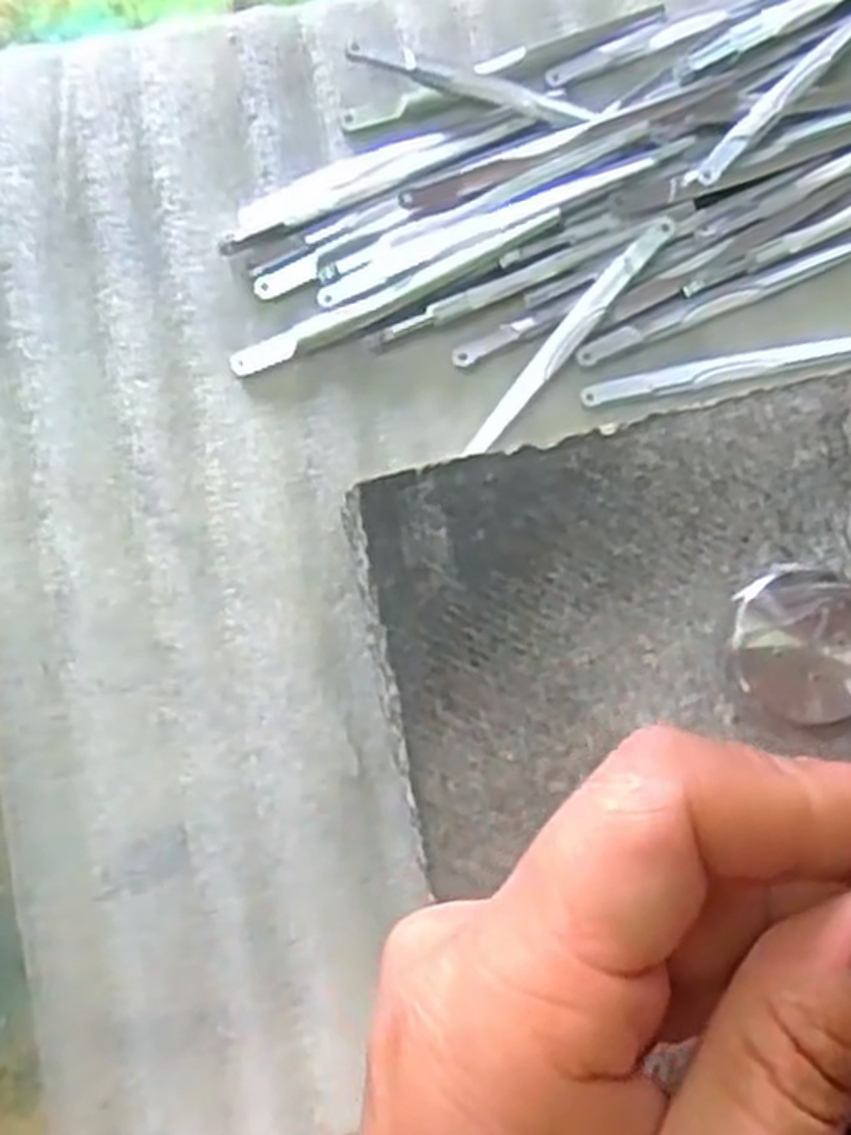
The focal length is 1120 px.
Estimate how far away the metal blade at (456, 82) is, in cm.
33.3
